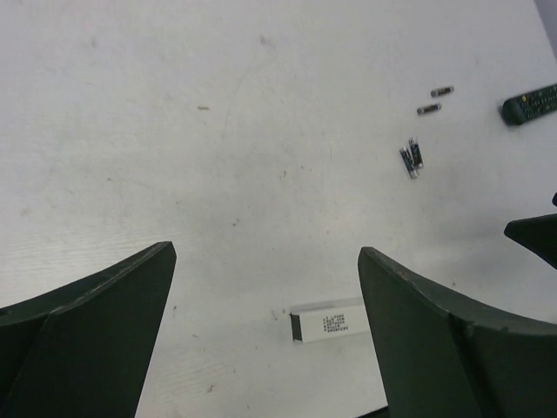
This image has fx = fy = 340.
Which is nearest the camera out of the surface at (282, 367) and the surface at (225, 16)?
The nearer one is the surface at (282, 367).
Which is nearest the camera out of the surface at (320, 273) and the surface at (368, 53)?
The nearer one is the surface at (320, 273).
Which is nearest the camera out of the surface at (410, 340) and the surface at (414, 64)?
The nearer one is the surface at (410, 340).
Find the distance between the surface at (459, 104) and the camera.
Somewhere near 523mm.
